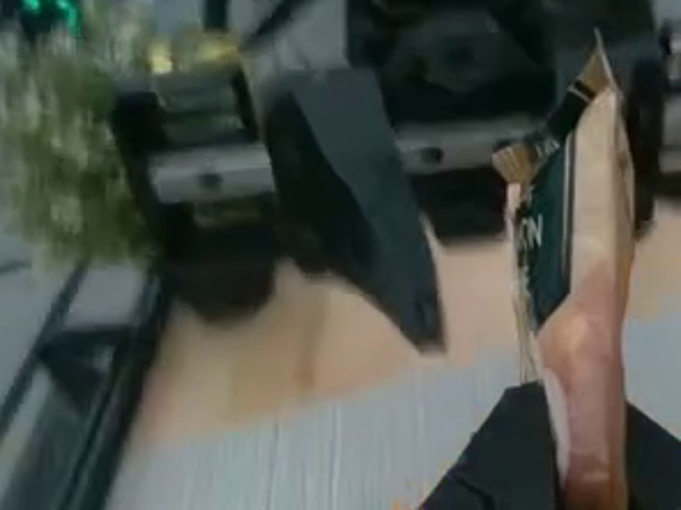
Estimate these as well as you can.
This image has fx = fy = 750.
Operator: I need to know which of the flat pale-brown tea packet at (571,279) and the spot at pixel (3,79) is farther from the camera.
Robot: My answer is the spot at pixel (3,79).
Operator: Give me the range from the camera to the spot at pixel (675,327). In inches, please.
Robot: Looks like 15.3 inches.
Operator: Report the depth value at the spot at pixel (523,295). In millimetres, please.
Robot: I'd estimate 97 millimetres.
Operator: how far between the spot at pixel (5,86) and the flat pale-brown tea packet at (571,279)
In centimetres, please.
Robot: ~43.4 centimetres
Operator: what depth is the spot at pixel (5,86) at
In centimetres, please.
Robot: 45.4 centimetres, roughly.
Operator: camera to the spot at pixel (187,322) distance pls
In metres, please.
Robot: 0.569 metres.
